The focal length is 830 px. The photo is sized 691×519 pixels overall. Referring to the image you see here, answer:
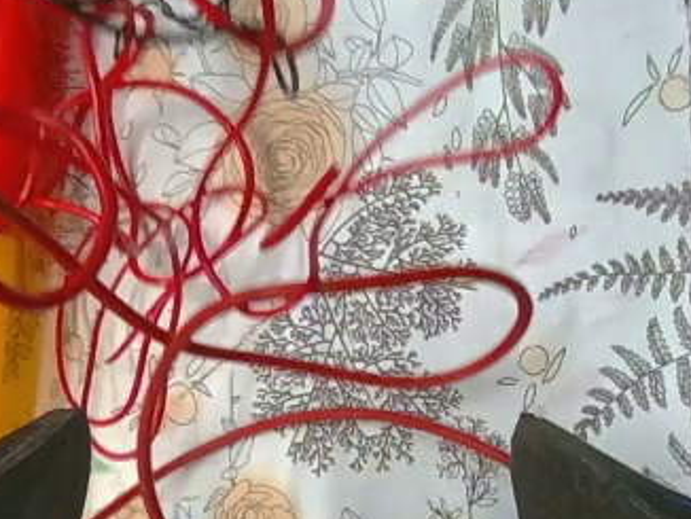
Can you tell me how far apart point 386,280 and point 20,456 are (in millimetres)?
135

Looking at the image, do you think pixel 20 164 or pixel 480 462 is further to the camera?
pixel 20 164

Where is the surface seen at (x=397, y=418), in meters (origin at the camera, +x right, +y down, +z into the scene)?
(0.014, 0.042, 0.217)

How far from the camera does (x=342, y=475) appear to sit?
0.22m

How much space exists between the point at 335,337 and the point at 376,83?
0.232ft

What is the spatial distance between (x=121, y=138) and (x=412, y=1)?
0.316 feet

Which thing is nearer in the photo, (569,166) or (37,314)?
(569,166)

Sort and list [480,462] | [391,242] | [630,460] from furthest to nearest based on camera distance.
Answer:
[391,242] > [630,460] > [480,462]

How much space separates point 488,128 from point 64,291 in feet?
0.43

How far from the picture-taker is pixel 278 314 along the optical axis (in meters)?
0.23

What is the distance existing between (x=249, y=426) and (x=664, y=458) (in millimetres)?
108

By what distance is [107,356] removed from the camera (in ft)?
0.82

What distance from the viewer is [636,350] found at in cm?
20.2

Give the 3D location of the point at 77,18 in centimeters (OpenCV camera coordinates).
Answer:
(-8.6, -7.7, 27.0)

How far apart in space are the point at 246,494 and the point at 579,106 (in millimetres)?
136

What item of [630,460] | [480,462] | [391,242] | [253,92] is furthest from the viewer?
[253,92]

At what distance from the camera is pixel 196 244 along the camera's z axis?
0.802 ft

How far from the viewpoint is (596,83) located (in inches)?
8.45

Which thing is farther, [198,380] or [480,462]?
[198,380]

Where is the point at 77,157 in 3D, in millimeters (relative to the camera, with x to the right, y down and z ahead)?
(-84, -32, 261)

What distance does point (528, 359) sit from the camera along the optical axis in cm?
20.9

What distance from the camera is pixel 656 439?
0.20 metres

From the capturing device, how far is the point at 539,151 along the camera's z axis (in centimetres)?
21.7
